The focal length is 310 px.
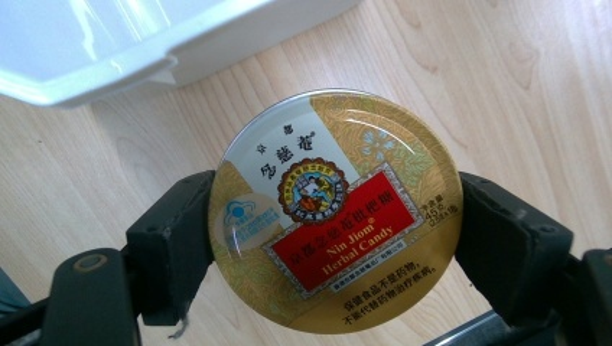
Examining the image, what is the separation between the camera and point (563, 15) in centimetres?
22.9

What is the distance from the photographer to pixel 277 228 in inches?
3.11

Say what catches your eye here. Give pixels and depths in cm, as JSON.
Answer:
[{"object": "red label", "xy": [347, 241], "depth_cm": 8.0}]

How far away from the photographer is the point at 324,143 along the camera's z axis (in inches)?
2.95

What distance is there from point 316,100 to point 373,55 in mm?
168

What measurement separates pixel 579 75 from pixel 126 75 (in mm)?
306

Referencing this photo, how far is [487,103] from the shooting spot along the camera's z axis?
0.24m

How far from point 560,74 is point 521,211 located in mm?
238

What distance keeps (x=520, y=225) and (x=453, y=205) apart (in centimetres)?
1.7

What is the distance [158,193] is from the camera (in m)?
0.23

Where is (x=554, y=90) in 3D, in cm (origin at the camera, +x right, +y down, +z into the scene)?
(19.3, -6.4, 24.1)

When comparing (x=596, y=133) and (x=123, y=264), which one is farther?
(x=596, y=133)

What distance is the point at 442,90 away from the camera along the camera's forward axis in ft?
0.76

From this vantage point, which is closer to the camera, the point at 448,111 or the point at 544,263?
the point at 544,263

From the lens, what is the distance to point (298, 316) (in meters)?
0.08

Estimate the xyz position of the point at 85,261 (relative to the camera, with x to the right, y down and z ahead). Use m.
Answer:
(-0.044, 0.018, 0.063)

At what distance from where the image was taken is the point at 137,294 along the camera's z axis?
0.07m

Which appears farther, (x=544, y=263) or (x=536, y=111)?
(x=536, y=111)
